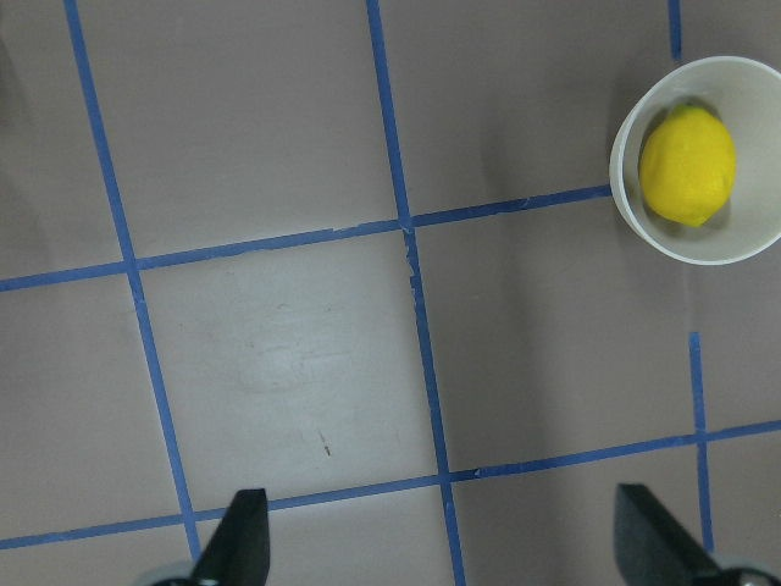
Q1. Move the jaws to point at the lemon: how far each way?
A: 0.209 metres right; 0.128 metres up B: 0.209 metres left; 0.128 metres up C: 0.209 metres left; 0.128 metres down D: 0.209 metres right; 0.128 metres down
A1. A: 0.209 metres right; 0.128 metres up

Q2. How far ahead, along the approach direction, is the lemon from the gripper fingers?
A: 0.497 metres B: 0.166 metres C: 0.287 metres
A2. C: 0.287 metres

